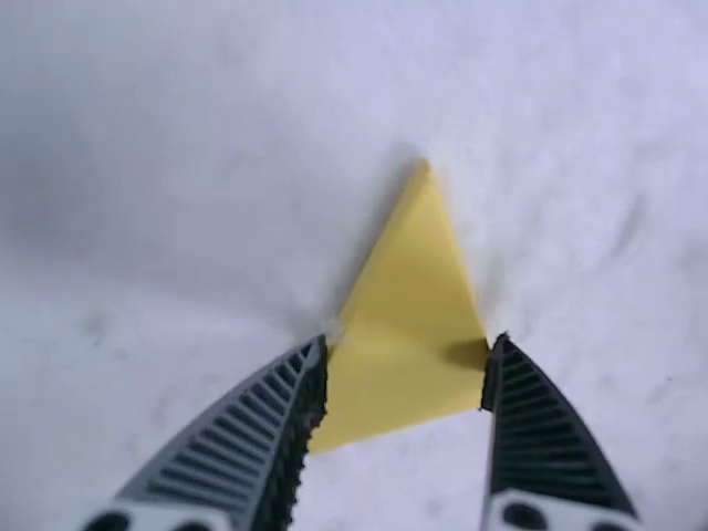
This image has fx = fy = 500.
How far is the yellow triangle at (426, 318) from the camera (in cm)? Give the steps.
Physical size ≈ 3.3 cm
Endpoints: (348, 301), (483, 331)
Apparent size = √((483 − 348)² + (331 − 301)²) = 138 px
Distance = focal length × physical size ÷ apparent size = 500 × 3.3 ÷ 138 = 12.0 cm
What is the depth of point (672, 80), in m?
0.097
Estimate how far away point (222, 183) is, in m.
0.112
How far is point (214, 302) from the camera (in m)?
0.132
